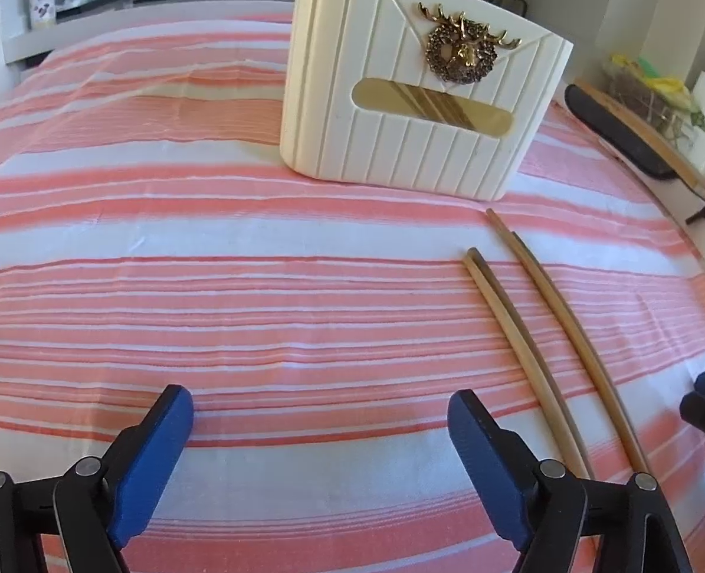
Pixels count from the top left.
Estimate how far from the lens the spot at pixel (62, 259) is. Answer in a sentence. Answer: The z-distance from the camera to the spot at pixel (62, 259) is 131 mm.
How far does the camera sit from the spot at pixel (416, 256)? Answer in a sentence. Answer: From the lens, the spot at pixel (416, 256) is about 180 mm away.
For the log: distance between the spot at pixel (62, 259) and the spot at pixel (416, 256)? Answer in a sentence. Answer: The spot at pixel (62, 259) and the spot at pixel (416, 256) sit about 175 mm from each other.
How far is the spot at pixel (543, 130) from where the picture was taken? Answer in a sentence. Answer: The estimated depth of the spot at pixel (543, 130) from the camera is 389 mm.
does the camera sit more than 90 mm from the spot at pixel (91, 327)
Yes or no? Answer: yes
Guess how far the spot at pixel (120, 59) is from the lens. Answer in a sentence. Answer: The camera is separated from the spot at pixel (120, 59) by 322 mm.
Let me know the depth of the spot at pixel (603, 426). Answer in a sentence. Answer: The estimated depth of the spot at pixel (603, 426) from the camera is 136 mm.
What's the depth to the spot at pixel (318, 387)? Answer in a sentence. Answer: The distance from the camera to the spot at pixel (318, 387) is 125 mm.
